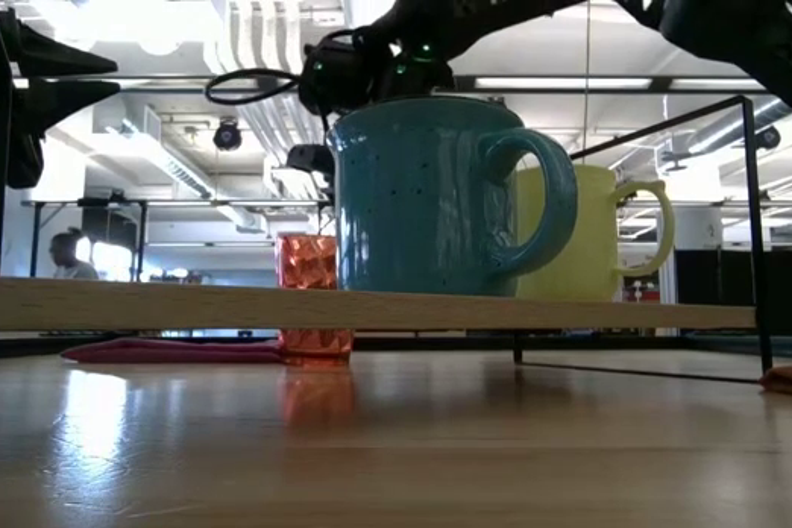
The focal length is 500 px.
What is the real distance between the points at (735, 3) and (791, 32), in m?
0.05
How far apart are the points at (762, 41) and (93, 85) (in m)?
0.56
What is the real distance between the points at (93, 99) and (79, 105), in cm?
1.2
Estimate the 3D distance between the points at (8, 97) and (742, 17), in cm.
60.4
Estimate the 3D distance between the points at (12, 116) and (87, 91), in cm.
6.0
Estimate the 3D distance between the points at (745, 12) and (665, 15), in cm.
7.3
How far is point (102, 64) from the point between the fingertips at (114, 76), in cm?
1.7
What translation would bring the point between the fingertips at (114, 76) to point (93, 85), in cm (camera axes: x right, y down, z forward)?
-1.8, 0.9, -0.2
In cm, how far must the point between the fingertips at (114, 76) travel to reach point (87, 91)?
2.7
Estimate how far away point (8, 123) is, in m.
0.41
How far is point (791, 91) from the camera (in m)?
0.41
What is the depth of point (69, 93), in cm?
42.7
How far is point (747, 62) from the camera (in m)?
0.43
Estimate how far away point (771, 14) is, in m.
0.40
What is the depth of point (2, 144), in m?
0.43
